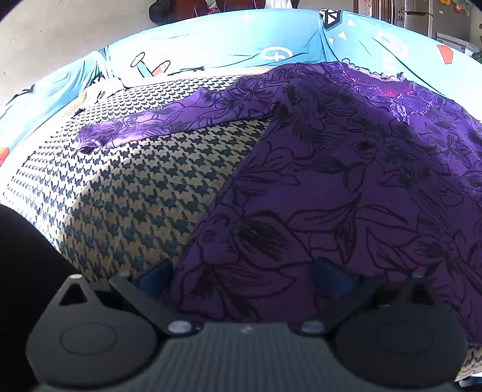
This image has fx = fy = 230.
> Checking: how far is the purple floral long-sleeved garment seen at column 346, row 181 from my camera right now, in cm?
Depth: 18.7 cm.
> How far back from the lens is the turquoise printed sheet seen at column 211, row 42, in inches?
Estimated at 18.1 in.
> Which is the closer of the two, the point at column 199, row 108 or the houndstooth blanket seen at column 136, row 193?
The houndstooth blanket seen at column 136, row 193 is closer.
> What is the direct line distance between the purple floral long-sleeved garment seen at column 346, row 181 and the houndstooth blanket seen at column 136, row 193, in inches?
Somewhere around 8.3 in.
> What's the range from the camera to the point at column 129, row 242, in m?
The depth is 0.180 m.
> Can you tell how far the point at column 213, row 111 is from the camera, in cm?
Roughly 32.4 cm.
